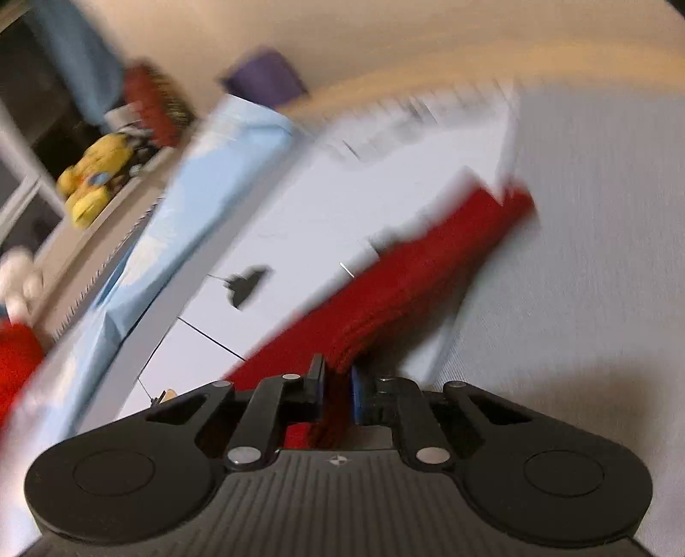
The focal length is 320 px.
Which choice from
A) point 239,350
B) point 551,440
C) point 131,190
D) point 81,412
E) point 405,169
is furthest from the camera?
point 131,190

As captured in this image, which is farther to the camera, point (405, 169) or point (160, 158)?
point (160, 158)

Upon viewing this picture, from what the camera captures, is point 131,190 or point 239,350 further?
point 131,190

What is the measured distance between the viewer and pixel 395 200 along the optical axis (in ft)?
0.924

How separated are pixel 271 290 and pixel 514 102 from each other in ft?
1.126

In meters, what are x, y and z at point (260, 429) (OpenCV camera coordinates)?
(-0.018, 0.032, 0.067)

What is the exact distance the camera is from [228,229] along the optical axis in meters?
0.444

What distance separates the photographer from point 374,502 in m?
0.045

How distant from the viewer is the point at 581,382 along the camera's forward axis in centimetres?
11.7

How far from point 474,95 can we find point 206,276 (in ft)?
1.374

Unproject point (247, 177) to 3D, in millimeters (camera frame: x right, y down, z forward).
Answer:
(-161, -192, 521)

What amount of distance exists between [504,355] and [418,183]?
0.611ft

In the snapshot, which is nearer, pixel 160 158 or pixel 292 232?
pixel 292 232

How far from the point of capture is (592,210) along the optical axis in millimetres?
166

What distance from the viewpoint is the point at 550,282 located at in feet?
0.518

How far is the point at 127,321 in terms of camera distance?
1.361 feet

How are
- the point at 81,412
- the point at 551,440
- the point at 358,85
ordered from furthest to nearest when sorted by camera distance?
the point at 358,85 > the point at 81,412 > the point at 551,440

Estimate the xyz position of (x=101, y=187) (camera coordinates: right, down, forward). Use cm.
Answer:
(-84.4, -35.3, 86.5)

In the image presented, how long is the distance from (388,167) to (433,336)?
8.36 inches

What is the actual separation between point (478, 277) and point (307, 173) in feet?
1.018

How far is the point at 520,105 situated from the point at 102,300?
81.5 cm

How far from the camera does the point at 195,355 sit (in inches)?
11.47

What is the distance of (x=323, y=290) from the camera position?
0.254 meters
